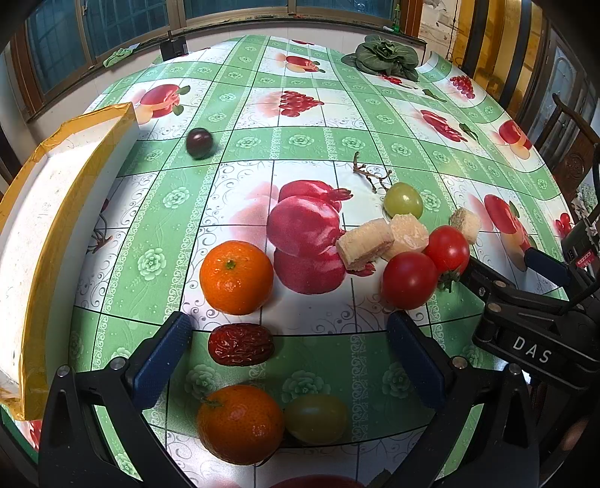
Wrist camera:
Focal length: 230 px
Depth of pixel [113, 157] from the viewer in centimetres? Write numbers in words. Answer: Fifteen centimetres.
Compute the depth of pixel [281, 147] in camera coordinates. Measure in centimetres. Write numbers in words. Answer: Nineteen centimetres.
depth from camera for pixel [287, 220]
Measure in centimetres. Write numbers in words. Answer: Fifteen centimetres.
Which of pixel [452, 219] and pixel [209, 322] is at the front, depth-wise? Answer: Pixel [209, 322].
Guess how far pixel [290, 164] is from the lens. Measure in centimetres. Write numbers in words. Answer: Eighteen centimetres.
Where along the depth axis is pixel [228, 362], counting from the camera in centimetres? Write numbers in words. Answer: Nine centimetres.
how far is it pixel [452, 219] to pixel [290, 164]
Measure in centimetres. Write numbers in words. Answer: Fourteen centimetres.
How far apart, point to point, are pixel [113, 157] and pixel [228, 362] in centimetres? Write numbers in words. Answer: Twenty centimetres.
